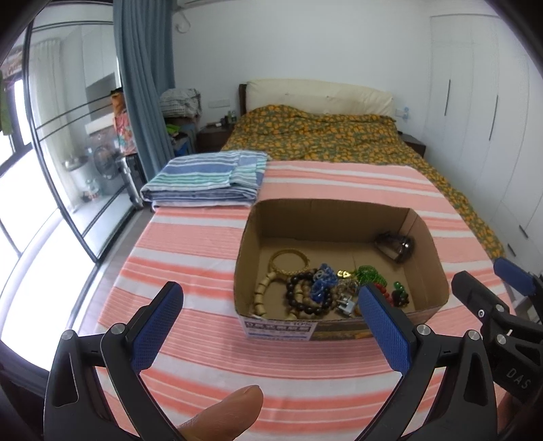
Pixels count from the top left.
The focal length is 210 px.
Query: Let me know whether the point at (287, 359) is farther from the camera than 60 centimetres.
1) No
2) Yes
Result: 1
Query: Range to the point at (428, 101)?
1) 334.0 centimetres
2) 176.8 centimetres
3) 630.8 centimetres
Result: 2
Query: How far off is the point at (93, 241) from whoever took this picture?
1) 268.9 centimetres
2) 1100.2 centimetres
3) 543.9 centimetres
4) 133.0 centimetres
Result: 4
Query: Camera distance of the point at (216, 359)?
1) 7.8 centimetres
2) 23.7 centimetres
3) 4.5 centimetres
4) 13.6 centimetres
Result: 2
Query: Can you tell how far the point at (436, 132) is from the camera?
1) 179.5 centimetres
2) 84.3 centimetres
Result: 1
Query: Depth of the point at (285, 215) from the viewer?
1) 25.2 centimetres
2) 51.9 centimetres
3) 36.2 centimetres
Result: 3
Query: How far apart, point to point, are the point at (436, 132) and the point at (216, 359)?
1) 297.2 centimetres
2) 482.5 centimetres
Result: 1
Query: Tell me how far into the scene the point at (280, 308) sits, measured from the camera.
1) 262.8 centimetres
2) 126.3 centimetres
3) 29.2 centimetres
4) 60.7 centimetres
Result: 3
